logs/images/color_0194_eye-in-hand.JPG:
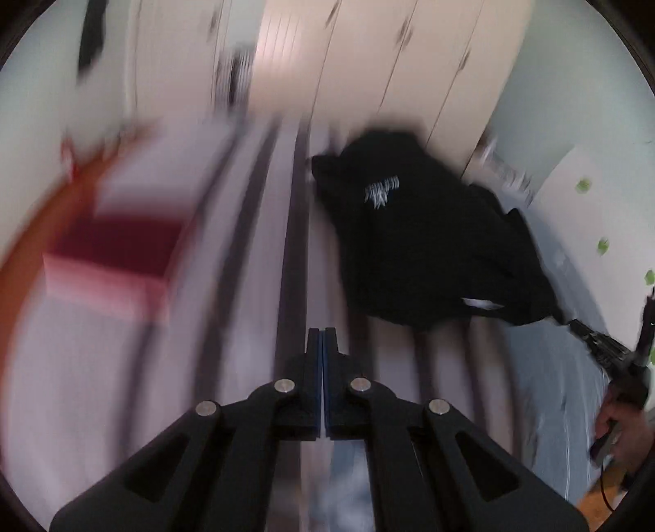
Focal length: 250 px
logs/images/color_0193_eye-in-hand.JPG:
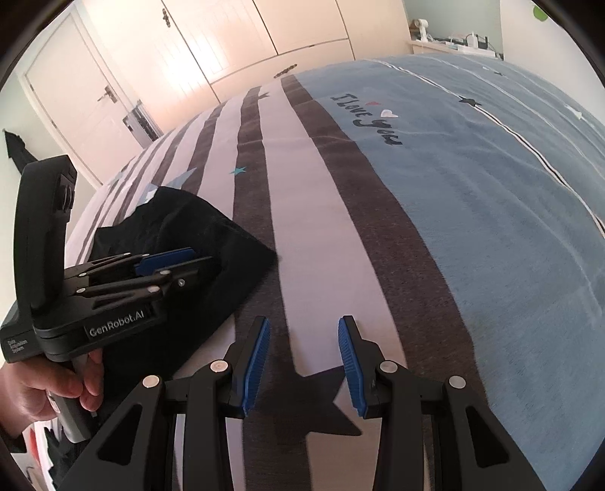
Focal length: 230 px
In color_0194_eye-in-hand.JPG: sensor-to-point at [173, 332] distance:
31.4 cm.
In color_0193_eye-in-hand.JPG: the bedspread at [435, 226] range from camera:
14.3 cm.
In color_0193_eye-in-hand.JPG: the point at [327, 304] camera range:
13.7 cm.
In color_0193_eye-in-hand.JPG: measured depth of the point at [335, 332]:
12.6 cm.
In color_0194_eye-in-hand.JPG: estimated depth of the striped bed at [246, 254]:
42.9 cm.
